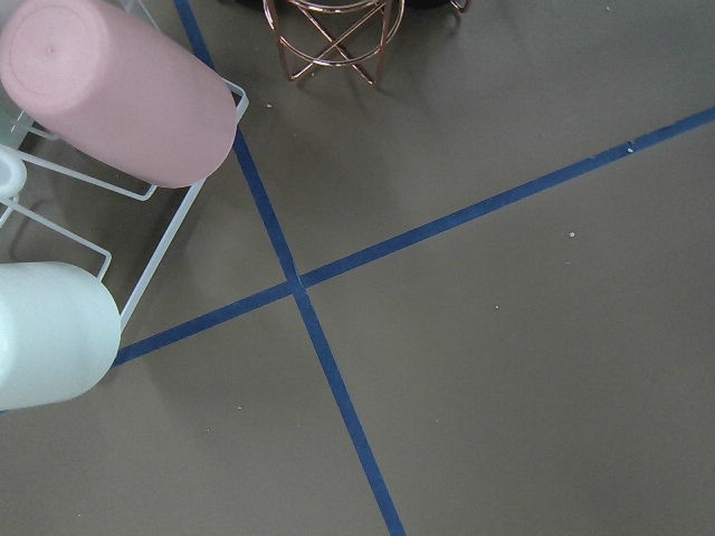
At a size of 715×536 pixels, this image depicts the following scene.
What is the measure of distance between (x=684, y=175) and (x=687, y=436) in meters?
0.188

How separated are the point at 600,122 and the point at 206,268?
30.5 cm

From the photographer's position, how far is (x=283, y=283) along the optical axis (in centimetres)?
36.5

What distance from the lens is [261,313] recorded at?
0.362 metres

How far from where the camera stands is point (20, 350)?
8.26 inches

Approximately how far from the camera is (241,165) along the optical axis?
37.0cm

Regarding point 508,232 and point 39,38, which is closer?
point 39,38

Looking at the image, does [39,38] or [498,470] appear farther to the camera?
[498,470]

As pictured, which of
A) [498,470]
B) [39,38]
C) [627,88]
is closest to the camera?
[39,38]

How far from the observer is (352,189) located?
0.372 meters

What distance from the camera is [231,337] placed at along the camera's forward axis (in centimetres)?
36.0

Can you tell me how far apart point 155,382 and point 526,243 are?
277 mm

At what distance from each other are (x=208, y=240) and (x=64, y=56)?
0.556 ft

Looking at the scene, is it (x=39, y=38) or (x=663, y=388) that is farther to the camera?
(x=663, y=388)

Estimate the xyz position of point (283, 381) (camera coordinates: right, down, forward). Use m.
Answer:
(-0.052, 0.076, 0.359)

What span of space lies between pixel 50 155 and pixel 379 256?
242 millimetres

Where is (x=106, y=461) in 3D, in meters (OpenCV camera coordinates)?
(-0.170, 0.129, 0.350)

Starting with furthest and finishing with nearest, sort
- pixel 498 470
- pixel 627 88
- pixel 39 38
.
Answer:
pixel 627 88 > pixel 498 470 > pixel 39 38

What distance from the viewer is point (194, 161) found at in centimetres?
28.5

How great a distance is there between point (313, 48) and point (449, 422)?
28.5 cm

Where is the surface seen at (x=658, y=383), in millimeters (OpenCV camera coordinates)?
(214, 80, 369)

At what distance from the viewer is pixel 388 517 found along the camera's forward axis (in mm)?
355

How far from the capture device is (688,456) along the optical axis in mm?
366
